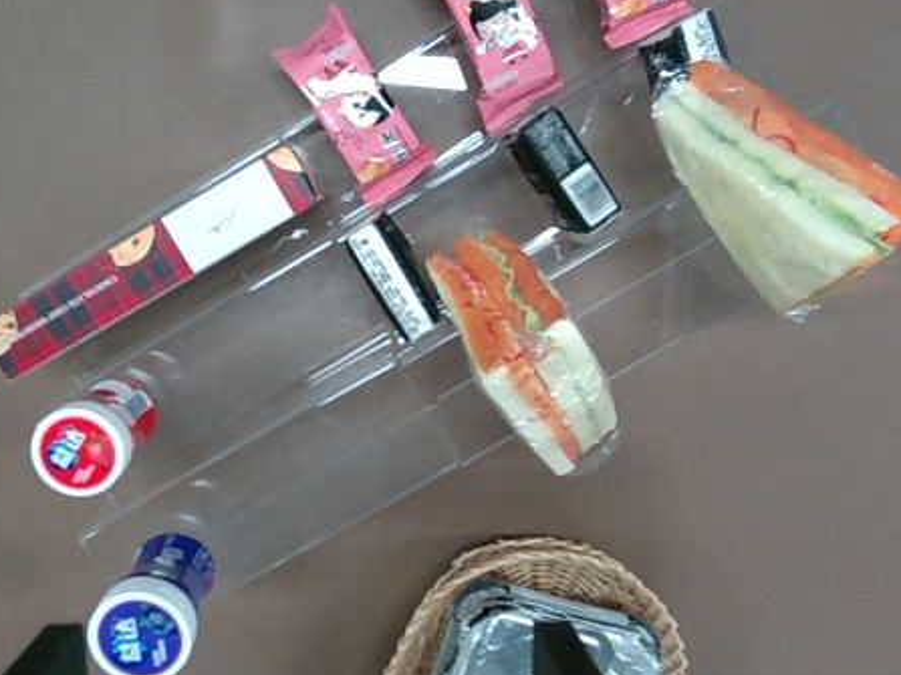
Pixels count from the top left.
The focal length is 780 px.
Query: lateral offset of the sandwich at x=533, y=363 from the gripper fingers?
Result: right 3.4 inches
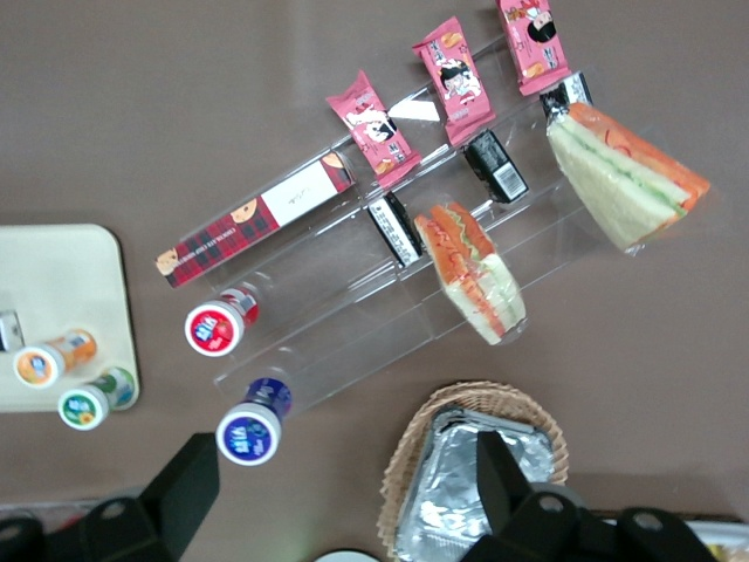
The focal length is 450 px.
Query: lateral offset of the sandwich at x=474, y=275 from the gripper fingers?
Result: right 3.3 inches
